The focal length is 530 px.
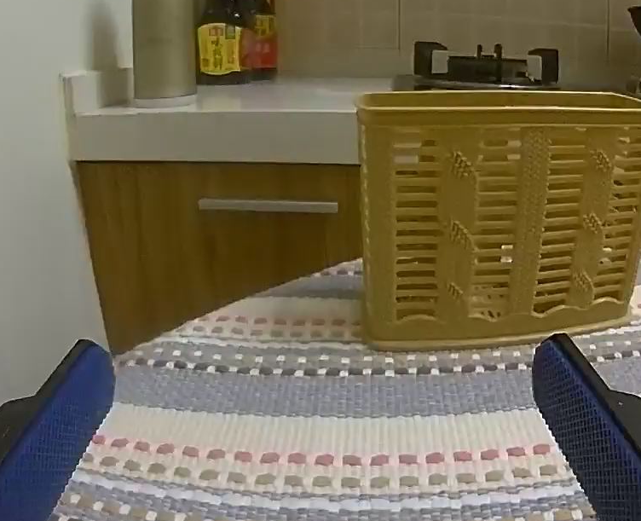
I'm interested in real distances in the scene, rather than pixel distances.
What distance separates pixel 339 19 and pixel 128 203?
25.60 inches

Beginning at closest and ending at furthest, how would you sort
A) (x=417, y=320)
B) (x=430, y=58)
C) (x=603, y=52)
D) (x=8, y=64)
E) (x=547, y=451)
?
(x=547, y=451) < (x=417, y=320) < (x=8, y=64) < (x=430, y=58) < (x=603, y=52)

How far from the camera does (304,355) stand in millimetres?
316

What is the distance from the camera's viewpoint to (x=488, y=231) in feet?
0.921

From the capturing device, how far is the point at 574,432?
0.089 metres

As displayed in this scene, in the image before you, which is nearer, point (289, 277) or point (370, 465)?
point (370, 465)

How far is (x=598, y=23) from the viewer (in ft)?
2.940

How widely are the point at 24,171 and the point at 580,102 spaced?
485 mm

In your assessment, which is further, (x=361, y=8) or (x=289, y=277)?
(x=361, y=8)

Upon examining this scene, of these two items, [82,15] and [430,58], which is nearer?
[82,15]

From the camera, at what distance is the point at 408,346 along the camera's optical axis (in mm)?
313

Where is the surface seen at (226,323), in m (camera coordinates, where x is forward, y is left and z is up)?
(0.351, 0.064, -0.043)

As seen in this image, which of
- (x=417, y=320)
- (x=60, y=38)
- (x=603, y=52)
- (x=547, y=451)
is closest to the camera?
(x=547, y=451)

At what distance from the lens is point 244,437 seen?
0.825ft

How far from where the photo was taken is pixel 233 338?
1.093ft

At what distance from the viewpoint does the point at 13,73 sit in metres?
0.408

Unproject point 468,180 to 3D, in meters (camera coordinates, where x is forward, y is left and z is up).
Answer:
(0.267, -0.078, 0.041)

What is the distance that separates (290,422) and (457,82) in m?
0.560

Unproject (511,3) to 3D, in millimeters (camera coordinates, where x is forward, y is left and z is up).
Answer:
(912, -386, 507)

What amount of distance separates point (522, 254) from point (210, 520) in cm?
21.5

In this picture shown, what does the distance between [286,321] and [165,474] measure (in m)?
0.148

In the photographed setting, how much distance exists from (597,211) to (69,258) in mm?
516

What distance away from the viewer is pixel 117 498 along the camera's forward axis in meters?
0.210
